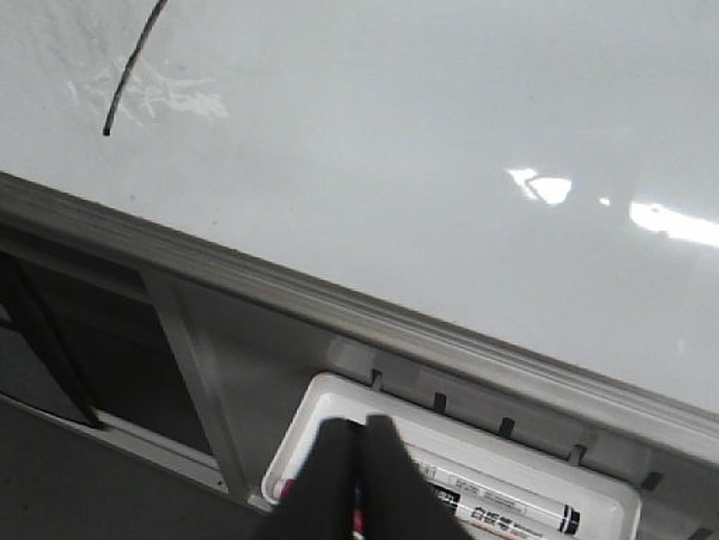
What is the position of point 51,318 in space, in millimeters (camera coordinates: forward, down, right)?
(560, 39, -249)

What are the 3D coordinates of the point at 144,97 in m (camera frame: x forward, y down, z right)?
(0.304, -0.075, -0.094)

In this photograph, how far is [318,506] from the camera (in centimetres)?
8.3

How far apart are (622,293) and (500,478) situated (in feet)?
0.587

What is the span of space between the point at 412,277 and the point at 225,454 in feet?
1.242

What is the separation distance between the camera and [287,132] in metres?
0.286

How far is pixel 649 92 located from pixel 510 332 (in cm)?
10.0

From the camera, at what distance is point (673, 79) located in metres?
0.239

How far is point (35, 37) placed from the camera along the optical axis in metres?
0.317

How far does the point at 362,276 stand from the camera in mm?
286

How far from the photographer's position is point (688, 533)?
1.274ft

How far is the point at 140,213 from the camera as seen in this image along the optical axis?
0.315 m

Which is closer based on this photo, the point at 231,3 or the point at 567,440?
the point at 231,3

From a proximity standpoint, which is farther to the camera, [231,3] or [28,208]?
[28,208]

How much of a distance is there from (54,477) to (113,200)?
0.949m

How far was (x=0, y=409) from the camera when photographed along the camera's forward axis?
46.84 inches

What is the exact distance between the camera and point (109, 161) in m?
0.315

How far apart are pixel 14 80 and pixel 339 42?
0.161 m

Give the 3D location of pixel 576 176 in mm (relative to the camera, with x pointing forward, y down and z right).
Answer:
(254, -34, 79)

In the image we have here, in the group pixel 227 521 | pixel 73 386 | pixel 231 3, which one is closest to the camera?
pixel 231 3

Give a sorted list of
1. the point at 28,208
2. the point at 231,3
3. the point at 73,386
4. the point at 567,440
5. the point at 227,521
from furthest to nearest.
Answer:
the point at 227,521 → the point at 73,386 → the point at 567,440 → the point at 28,208 → the point at 231,3

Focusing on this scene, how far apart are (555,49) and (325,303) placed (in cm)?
13.2

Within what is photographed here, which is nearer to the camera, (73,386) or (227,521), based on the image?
(73,386)
